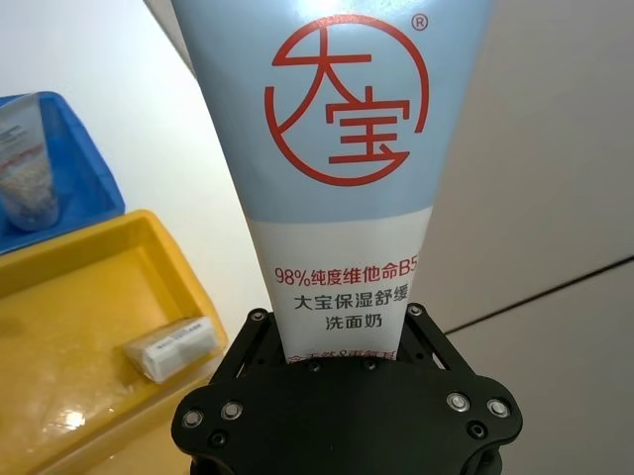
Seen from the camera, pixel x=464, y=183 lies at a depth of 0.34 metres.
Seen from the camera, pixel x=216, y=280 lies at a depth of 0.48 metres.
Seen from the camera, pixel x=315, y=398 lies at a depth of 0.11 metres.
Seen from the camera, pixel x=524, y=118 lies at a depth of 0.28 metres.
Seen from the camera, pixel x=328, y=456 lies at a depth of 0.10 metres.
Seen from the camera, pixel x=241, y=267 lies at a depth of 0.50 metres.
